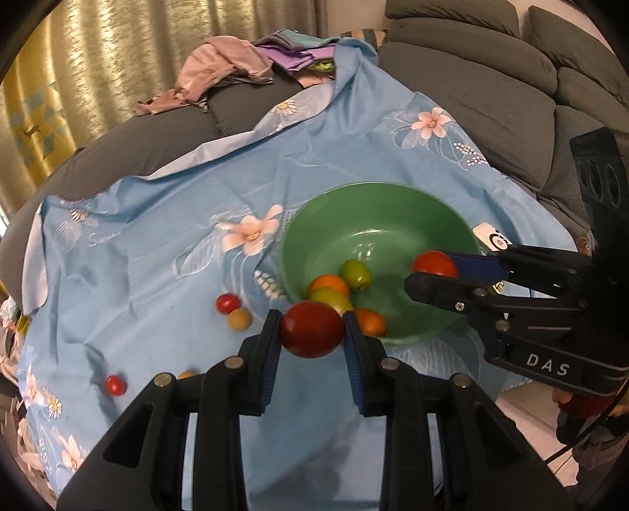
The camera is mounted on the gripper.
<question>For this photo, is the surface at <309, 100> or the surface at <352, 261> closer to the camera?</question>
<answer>The surface at <352, 261></answer>
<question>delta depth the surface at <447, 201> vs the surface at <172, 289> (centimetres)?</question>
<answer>Around 10.6 centimetres</answer>
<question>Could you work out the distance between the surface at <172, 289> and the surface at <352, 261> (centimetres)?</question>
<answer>Around 24.0 centimetres</answer>
